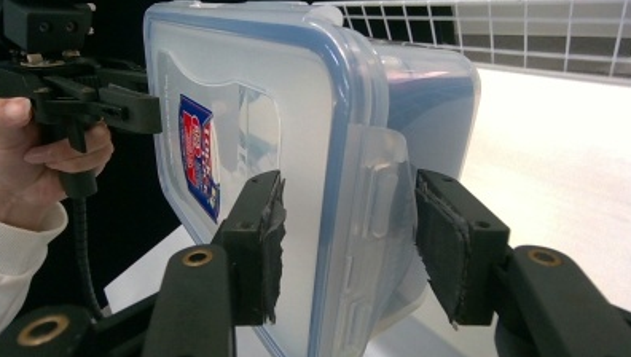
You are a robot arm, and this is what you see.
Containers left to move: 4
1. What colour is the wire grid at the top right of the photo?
The wire grid is white.
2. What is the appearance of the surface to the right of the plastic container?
The surface is pale and brightly lit.
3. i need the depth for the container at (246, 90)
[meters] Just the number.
0.124
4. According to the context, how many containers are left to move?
4 containers
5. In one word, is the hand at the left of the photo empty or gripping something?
Gripping
